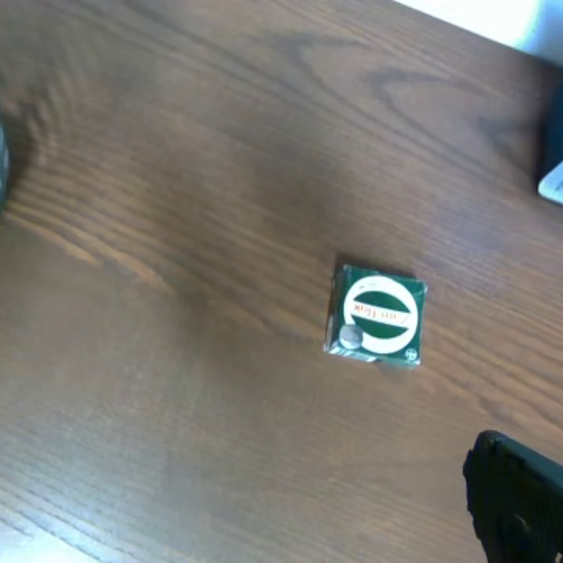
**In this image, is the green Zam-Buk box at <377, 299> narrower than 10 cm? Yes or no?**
Yes.

